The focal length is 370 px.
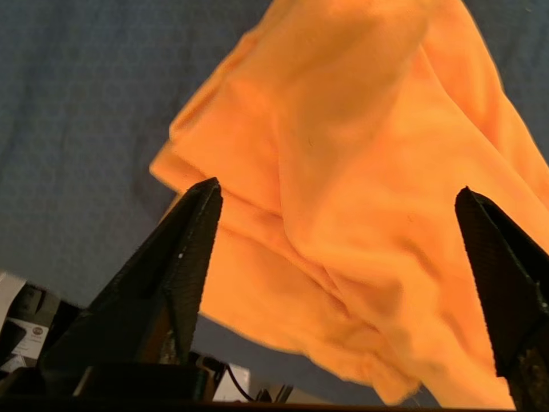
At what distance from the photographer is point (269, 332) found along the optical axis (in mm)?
202

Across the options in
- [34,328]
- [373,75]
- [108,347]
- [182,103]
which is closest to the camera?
[108,347]

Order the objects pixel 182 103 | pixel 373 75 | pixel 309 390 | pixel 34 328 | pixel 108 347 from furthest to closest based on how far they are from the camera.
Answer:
pixel 34 328, pixel 309 390, pixel 182 103, pixel 373 75, pixel 108 347

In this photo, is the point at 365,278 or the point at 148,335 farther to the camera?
the point at 365,278

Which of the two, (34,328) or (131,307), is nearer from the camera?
(131,307)

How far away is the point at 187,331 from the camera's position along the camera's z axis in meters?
0.091

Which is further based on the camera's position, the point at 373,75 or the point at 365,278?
the point at 365,278

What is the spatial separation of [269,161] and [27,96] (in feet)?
0.368

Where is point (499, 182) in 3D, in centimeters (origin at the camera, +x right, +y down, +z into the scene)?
(11.6, -1.2, 18.0)

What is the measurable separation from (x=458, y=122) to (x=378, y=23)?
7.8cm

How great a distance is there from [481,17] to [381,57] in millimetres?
98

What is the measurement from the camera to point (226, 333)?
227 millimetres

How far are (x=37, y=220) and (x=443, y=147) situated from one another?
0.680 feet

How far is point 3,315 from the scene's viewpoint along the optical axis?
1.976ft

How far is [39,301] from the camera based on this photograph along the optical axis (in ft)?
2.083

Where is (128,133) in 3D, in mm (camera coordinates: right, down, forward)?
(-68, -34, 179)

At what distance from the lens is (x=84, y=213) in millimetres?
195

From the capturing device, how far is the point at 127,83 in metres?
0.173

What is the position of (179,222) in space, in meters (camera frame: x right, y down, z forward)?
(-0.024, 0.004, 0.097)

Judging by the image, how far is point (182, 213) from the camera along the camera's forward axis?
99 millimetres

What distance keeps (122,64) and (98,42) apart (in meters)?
0.013

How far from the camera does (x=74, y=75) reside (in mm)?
172

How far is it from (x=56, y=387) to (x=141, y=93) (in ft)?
0.464
